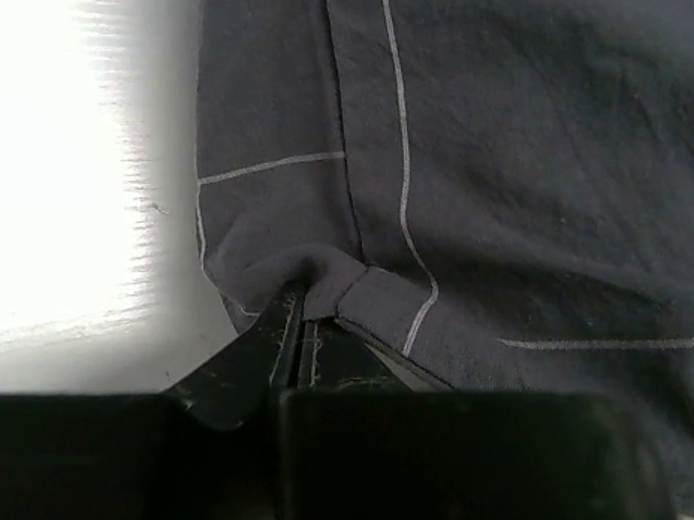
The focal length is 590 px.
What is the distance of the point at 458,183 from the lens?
14.5 centimetres

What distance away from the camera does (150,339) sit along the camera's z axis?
21.1 centimetres

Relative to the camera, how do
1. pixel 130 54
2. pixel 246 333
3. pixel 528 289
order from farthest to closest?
pixel 130 54, pixel 528 289, pixel 246 333

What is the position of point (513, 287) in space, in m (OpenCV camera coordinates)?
(0.040, 0.006, 0.141)

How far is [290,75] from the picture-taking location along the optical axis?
15.9cm

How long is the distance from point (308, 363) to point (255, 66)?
98mm

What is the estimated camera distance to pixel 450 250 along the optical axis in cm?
14.2

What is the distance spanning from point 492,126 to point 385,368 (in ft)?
0.253

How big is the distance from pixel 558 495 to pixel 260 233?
0.424 ft

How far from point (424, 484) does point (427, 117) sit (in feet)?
0.415

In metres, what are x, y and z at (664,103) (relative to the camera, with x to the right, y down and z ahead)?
(0.078, -0.038, 0.142)

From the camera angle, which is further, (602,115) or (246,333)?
(602,115)

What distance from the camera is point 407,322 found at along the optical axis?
0.419 ft

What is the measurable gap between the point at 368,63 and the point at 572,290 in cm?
7.6

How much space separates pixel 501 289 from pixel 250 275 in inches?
2.48

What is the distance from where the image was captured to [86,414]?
3.4 cm

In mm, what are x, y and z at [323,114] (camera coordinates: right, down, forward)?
(-6, -40, 156)

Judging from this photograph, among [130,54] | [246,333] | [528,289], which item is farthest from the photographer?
[130,54]

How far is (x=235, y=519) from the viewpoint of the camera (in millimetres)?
59

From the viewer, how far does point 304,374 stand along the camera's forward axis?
90mm

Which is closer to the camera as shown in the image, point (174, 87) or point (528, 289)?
point (528, 289)

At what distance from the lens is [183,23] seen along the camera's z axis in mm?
223

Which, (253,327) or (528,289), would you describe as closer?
(253,327)
